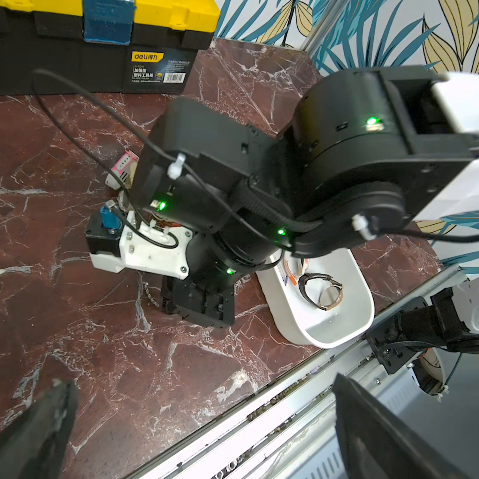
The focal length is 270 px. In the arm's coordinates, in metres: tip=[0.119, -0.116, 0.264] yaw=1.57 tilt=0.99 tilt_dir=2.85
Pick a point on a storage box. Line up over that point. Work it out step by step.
Storage box: pixel (22, 35)
Spot straight below the gripper: (117, 383)
Offset right in the picture ≈ -0.175 m
Offset up in the picture ≈ 0.371 m
Picture right, in the arm's axes = (cos(yaw), sin(yaw)) = (cos(1.57), sin(1.57)) = (0.001, 1.000)
Picture up, in the arm's axes = (-sin(yaw), cos(yaw)) = (-1.000, 0.001)
Move = offset right * picture right + offset up * picture up = -0.175 * (0.001, 1.000) + 0.371 * (-1.000, 0.001) = (-0.371, -0.175) m
Target = tip + move = (0.119, -0.116) + (-0.371, -0.175) = (-0.252, -0.291) m
Distance to move = sqrt((-0.371)^2 + (-0.175)^2) = 0.410 m
Lined up before moving (within 0.02 m)? 0.410 >= 0.02, so no
